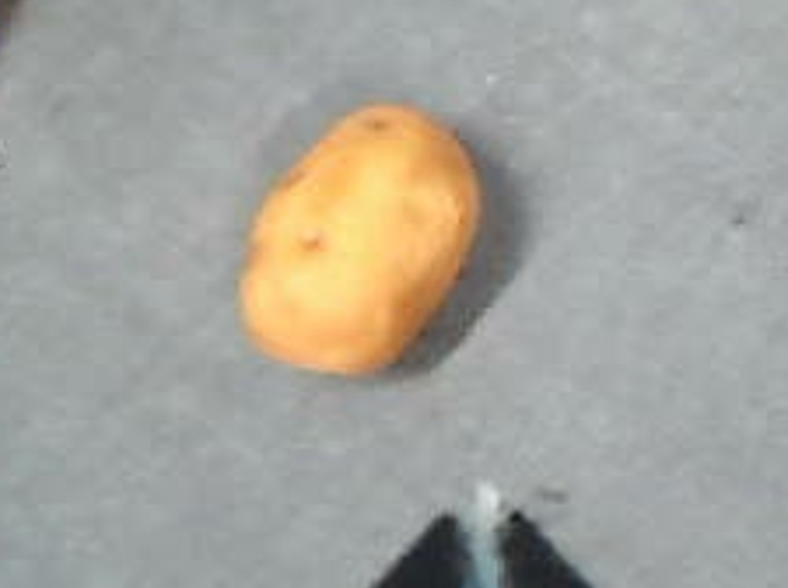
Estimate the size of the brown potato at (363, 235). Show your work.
Actual size ≈ 8.8 cm
Edges: (287, 363), (433, 119)
Size in the image = √((433 − 287)² + (363 − 119)²) = 284 px
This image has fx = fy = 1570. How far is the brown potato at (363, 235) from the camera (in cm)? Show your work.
Depth = focal length × actual size / size in the image = 1570 × 8.8 / 284 = 48.6 cm
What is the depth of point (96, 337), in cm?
51.3
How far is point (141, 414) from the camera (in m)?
0.501
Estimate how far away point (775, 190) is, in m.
0.517
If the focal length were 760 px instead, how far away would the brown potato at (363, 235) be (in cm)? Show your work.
Depth = focal length × actual size / size in the image = 760 × 8.8 / 284 = 23.5 cm
